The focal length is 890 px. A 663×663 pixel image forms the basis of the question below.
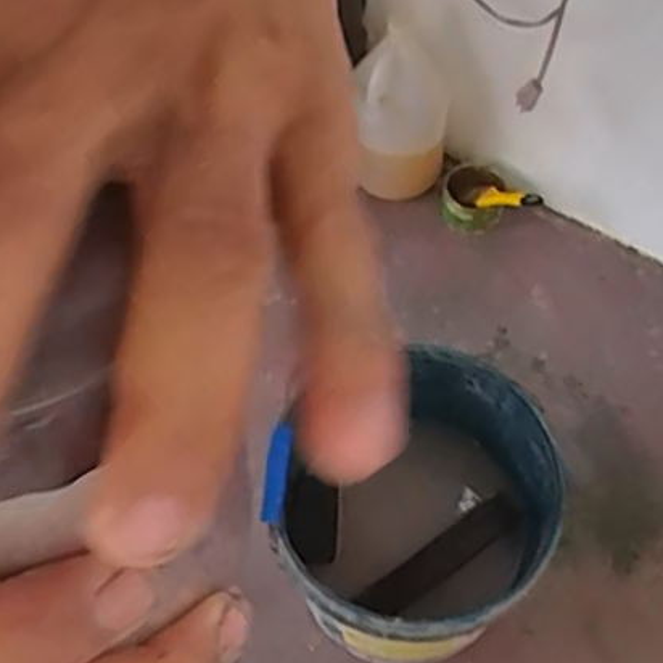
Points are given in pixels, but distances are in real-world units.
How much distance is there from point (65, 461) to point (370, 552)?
1.122 m

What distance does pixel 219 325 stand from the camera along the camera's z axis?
0.137m

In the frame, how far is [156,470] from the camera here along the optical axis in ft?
0.451

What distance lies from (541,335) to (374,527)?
0.409 metres

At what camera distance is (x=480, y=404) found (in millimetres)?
1020

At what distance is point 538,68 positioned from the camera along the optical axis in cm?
125.1

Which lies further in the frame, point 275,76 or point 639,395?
point 639,395

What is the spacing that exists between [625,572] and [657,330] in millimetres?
392

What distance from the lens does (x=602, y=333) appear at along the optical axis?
1373mm

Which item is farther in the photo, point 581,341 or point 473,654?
point 581,341

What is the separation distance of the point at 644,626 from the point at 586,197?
27.06 inches

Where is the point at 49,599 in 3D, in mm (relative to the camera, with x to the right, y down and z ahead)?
(-50, 48, 160)

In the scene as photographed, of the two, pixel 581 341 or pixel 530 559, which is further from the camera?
pixel 581 341

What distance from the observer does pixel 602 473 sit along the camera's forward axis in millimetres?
1251

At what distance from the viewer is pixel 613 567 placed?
1.181 meters

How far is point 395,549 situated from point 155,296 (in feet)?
3.649

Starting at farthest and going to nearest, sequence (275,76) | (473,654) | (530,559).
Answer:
(473,654) > (530,559) > (275,76)

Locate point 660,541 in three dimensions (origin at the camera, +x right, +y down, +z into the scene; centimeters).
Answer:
(45.6, 29.1, 120.0)

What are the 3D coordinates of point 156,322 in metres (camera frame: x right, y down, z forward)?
(-0.026, -0.001, 0.136)

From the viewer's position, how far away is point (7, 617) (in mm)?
158

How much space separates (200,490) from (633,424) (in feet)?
4.102

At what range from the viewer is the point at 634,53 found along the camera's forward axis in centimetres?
124.0

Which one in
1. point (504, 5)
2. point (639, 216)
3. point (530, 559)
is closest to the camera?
point (530, 559)
